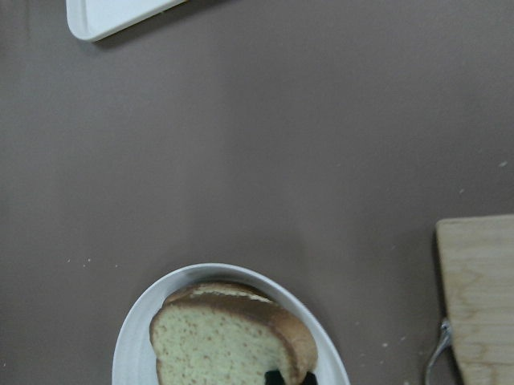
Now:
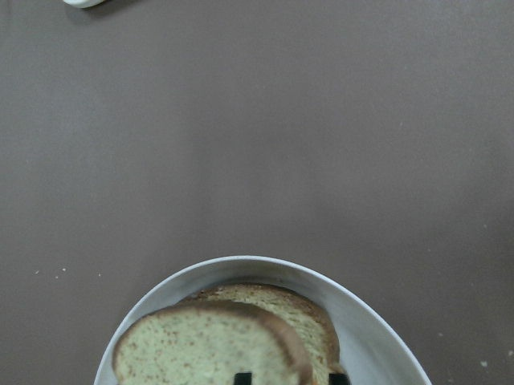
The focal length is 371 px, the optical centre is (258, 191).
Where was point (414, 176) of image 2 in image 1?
[347, 205]
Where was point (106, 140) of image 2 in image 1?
[116, 158]
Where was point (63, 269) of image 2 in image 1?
[89, 260]
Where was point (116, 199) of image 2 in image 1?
[126, 207]
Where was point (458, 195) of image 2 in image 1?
[376, 222]
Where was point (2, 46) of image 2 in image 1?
[26, 67]
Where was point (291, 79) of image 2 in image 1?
[260, 119]
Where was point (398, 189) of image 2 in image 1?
[335, 215]
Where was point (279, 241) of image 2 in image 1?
[248, 248]
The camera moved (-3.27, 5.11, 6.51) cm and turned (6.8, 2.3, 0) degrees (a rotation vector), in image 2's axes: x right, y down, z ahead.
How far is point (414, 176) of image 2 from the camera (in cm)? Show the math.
In image 1: (347, 205)
Lens distortion: small
Corrected for the turn = (347, 205) rotated by (-6.8, -2.3, 0) degrees = (332, 249)
Parallax in x = 332 - 414 = -82 px
Pixels from centre = 332 - 258 = 74 px
Depth = (focal length · move right - pixels from centre · move ahead) / parallax = (371 · (-3.27) - 74 · 6.51) / (-82) = (-1213.17 - 481.74) / (-82) = -1694.91 / (-82) = 20.7 cm
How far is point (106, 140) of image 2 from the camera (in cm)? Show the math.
In image 1: (116, 158)
Lens distortion: small
Corrected for the turn = (116, 158) rotated by (-6.8, -2.3, 0) degrees = (99, 202)
Parallax in y = 202 - 140 = 62 px
Pixels from centre = 202 - 191 = 11 px
Depth = (focal length · move down - pixels from centre · move ahead) / parallax = (371 · 5.11 - 11 · 6.51) / 62 = (1895.81 - 71.61) / 62 = 1824.2 / 62 = 29.4 cm
